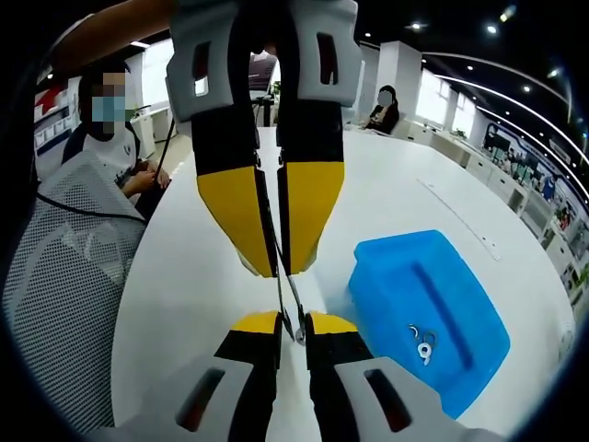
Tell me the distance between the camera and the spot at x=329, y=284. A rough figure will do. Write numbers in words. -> nineteen centimetres
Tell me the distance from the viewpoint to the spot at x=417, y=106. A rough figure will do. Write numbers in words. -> three hundred thirty-nine centimetres
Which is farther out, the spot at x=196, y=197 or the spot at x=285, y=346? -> the spot at x=196, y=197
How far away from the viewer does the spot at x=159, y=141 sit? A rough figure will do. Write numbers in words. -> three hundred thirteen centimetres
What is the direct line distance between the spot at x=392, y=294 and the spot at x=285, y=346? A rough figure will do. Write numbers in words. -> twelve centimetres
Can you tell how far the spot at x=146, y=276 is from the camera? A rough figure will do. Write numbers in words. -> sixteen centimetres
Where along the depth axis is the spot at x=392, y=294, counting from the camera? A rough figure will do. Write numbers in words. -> seventeen centimetres
